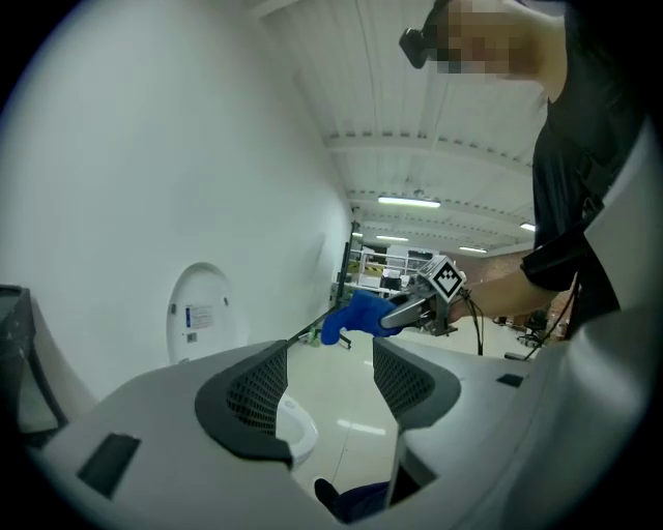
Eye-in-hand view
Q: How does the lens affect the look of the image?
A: Strong fisheye distortion with dark corners
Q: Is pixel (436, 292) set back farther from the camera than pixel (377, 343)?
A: yes
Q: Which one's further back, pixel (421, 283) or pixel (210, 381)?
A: pixel (421, 283)
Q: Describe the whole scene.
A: A wide fisheye view shows a large white room with a beamed ceiling, strip lights and a shiny pale floor. A person in dark clothes stands on the right, with a hand-held gripper holding something blue and soft near the middle. A white oval piece with a label is against the wall on the left, and two dark gripper fingers reach in from the bottom.
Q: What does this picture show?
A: It shows a person in dark clothes using a gripper device to hold a soft blue item in a bright white indoor space, seen from between the fingers of another gripper.
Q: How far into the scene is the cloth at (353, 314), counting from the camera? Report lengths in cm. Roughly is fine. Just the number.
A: 30
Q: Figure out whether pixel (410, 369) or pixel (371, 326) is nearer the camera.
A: pixel (410, 369)
